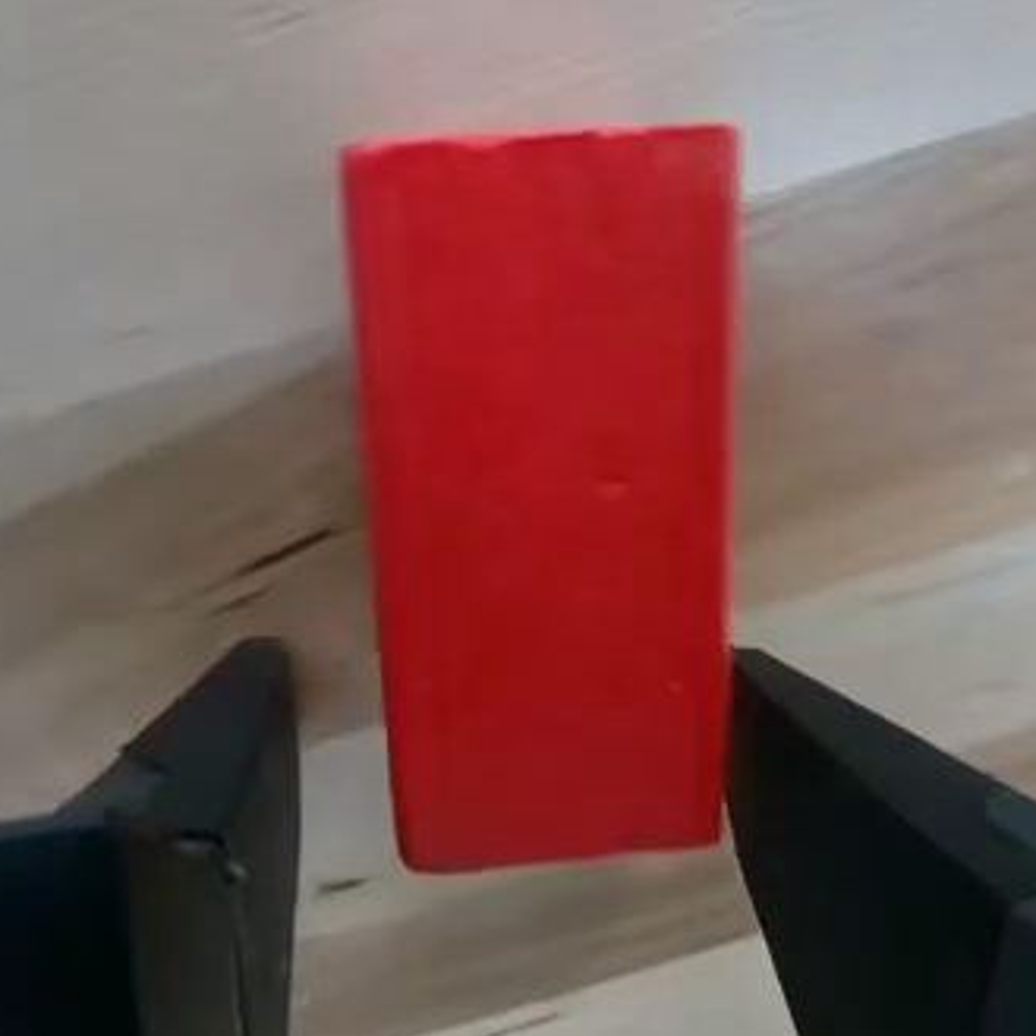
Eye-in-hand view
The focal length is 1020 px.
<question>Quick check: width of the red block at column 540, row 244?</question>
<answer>29 millimetres</answer>
